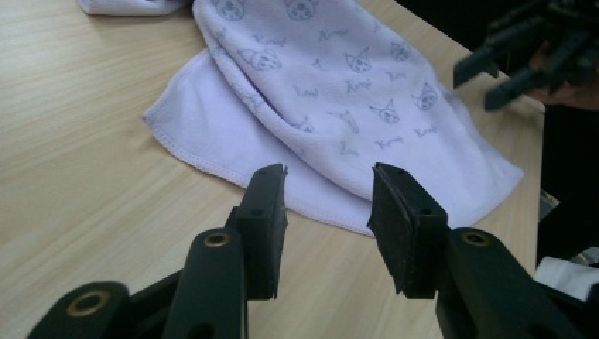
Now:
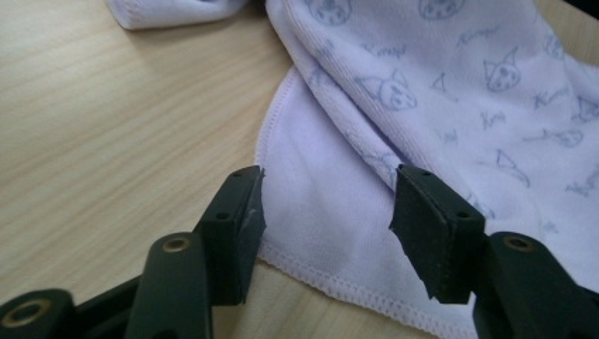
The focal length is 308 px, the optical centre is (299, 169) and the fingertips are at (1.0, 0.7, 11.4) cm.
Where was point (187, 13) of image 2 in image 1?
[133, 6]
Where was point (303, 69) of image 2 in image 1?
[210, 46]
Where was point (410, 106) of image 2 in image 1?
[272, 68]
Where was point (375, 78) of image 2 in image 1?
[250, 50]
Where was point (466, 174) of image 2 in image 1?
[313, 116]
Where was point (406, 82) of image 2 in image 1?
[275, 55]
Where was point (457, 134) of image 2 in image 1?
[317, 93]
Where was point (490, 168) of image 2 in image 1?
[336, 117]
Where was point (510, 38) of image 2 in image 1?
[360, 40]
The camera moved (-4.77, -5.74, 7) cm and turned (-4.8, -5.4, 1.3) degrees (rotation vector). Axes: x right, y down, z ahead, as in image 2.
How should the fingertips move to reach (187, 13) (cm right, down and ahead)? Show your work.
In image 1: (133, 6)
Lens distortion: small
With the camera's turn undone = (133, 6) rotated by (4.8, 5.4, -1.3) degrees = (158, -16)
Shift in x = 158 − 187 = -29 px
Pixels from centre = 158 − 299 = -141 px
Depth = (focal length × move right − pixels from centre × move ahead) ÷ shift = (308 × (-4.77) − (-141) × 7) ÷ (-29) = (-1469.16 − (-987)) ÷ (-29) = -482.16 ÷ (-29) = 16.6 cm
Right of the camera ≈ -6.2 cm
Down from the camera ≈ -8.5 cm
Offset = (right, down, depth) − fingertips = (-6.2, -8.5, 16.6) − (1.0, 0.7, 11.4) = (-7.2, -9.2, 5.2) cm
Would the fingertips close on that exact spot? no
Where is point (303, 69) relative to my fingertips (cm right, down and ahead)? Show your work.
In image 1: (210, 46)
Lens distortion: small
With the camera's turn undone = (210, 46) rotated by (4.8, 5.4, -1.3) degrees = (235, 20)
Shift in x = 235 − 303 = -68 px
Pixels from centre = 235 − 299 = -64 px
Depth = (focal length × move right − pixels from centre × move ahead) ÷ shift = (308 × (-4.77) − (-64) × 7) ÷ (-68) = (-1469.16 − (-448)) ÷ (-68) = -1021.16 ÷ (-68) = 15.0 cm
Right of the camera = (x − centre x) × depth ÷ focal length = (303 − 299) × 15.0 ÷ 308 = 0.2 cm
Down from the camera = (y − centre y) × depth ÷ focal length = (69 − 169) × 15.0 ÷ 308 = -4.9 cm
Offset = (right, down, depth) − fingertips = (0.2, -4.9, 15.0) − (1.0, 0.7, 11.4) = (-0.8, -5.6, 3.6) cm
Would the fingertips close on that exact spot? no
